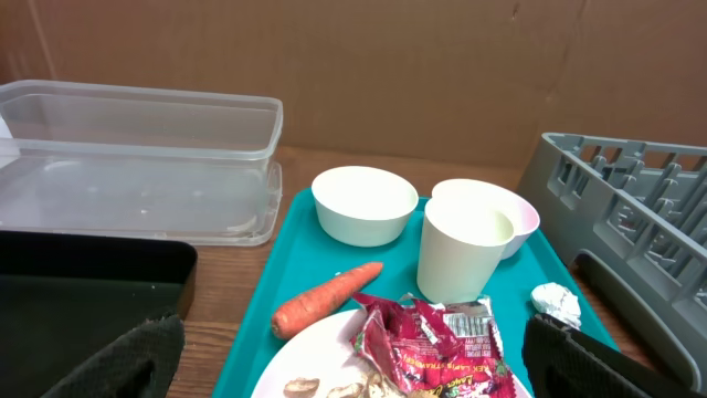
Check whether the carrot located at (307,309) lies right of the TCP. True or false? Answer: false
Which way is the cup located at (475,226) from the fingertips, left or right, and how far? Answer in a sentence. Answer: The horizontal offset in the image from the tool tip to the cup located at (475,226) is 11.3 centimeters right.
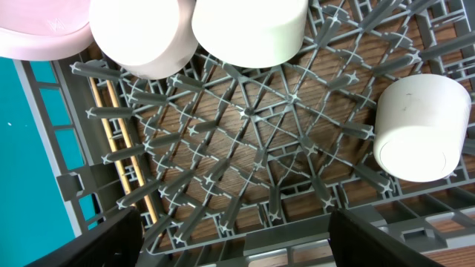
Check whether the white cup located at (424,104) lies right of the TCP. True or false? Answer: true
